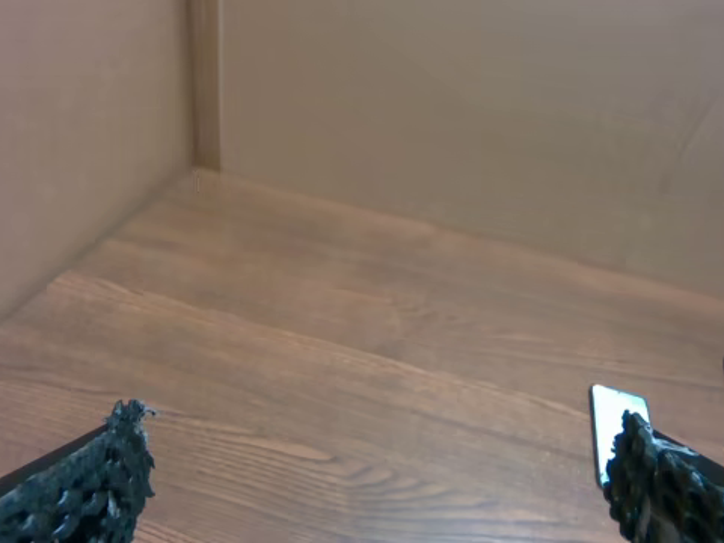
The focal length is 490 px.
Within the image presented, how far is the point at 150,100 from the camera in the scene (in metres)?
0.849

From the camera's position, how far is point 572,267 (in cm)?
90.1

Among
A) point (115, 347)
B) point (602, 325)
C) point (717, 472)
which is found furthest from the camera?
point (602, 325)

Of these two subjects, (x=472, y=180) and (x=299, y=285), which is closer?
(x=299, y=285)

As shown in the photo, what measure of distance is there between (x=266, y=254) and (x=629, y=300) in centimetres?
63.7

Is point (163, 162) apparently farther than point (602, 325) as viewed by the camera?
Yes

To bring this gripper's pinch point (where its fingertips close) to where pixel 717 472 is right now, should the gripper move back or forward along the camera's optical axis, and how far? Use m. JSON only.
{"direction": "back", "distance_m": 0.027}

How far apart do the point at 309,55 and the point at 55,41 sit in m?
0.374

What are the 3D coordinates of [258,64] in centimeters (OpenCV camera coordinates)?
(-18.1, -36.7, 87.6)

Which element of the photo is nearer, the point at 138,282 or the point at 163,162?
the point at 138,282

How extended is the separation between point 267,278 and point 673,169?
695 millimetres

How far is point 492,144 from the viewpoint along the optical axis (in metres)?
0.848

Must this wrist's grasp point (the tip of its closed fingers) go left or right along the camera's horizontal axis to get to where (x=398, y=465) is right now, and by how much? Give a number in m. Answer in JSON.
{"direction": "right", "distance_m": 0.038}

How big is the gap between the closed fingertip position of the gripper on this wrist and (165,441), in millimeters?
515

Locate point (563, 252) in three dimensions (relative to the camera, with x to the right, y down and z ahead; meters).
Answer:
(0.390, -0.036, 0.927)

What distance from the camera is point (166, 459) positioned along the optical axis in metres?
0.524

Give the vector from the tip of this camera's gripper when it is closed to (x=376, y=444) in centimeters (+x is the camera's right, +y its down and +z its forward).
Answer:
(1.4, 16.5, 46.9)

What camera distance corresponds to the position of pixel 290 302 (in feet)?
2.405

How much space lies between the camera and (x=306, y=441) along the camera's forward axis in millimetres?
558

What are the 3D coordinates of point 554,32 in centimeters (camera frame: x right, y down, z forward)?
(29.4, -36.5, 73.0)

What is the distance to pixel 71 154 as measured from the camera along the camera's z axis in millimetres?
707

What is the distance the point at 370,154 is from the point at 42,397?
0.627 meters

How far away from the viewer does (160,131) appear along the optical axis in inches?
35.45

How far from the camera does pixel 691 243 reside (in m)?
0.855

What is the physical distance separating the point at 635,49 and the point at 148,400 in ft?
2.727

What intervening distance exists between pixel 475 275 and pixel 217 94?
582mm

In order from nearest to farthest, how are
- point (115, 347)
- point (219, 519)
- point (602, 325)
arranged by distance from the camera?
1. point (219, 519)
2. point (115, 347)
3. point (602, 325)
